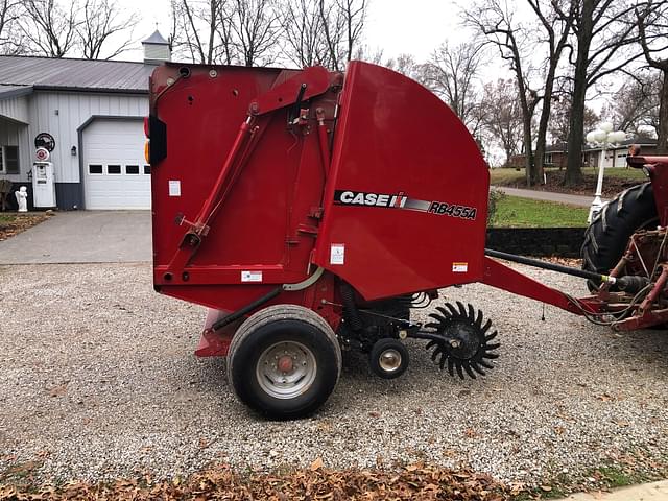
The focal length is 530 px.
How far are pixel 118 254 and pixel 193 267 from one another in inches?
270

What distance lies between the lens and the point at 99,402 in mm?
3836

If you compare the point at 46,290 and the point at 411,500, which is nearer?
the point at 411,500

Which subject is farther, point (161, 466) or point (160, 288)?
point (160, 288)

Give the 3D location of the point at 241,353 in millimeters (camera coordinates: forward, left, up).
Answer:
(3447, 600, -668)

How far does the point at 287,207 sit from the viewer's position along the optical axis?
3.79 meters

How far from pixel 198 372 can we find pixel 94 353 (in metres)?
1.14

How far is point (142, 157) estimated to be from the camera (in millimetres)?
17406

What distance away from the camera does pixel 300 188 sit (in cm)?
376

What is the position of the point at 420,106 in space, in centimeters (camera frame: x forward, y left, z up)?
(365, -59, 99)

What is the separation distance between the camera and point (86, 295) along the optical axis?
22.5 feet

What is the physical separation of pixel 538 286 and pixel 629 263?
4.66 ft

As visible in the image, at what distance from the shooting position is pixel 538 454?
319 centimetres

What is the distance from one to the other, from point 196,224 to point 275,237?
0.55 m

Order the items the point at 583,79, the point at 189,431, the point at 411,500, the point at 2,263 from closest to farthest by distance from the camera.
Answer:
the point at 411,500
the point at 189,431
the point at 2,263
the point at 583,79

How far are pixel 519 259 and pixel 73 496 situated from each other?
3629 mm

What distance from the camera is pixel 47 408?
12.2 feet

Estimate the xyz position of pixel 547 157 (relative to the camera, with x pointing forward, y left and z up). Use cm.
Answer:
(7331, -2951, 1291)

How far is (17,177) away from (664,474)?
1828 cm

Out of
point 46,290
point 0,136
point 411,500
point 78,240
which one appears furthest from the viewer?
point 0,136

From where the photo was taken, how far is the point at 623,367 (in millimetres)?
4605

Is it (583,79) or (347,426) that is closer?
(347,426)

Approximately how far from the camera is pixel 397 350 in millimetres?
3883
